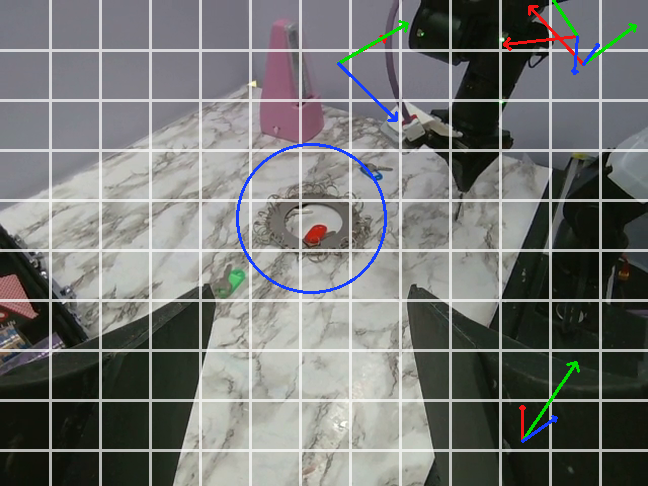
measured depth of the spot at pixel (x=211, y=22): 32.8 inches
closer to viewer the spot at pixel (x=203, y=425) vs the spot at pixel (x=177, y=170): The spot at pixel (x=203, y=425)
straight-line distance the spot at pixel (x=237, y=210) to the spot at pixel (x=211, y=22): 19.1 inches
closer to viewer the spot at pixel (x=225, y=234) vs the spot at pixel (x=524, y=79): The spot at pixel (x=225, y=234)
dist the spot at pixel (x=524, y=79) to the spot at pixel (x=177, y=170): 24.8 inches
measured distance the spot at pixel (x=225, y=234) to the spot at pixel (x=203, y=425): 10.8 inches
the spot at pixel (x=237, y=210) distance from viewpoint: 24.2 inches
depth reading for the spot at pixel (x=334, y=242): 21.9 inches
